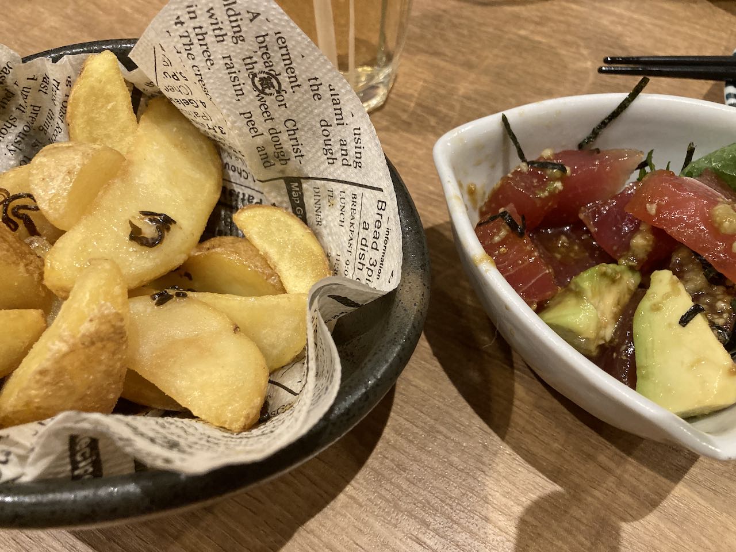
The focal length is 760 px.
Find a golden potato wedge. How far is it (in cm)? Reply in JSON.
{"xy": [140, 191], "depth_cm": 22.1}
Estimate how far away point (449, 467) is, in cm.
24.5
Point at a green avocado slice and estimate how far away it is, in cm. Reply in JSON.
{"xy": [591, 305], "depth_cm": 23.6}
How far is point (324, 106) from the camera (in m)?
0.228
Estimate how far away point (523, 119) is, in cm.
27.1
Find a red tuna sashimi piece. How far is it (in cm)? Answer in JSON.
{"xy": [564, 189], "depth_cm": 26.3}
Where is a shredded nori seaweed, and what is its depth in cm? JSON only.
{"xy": [614, 113], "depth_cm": 27.6}
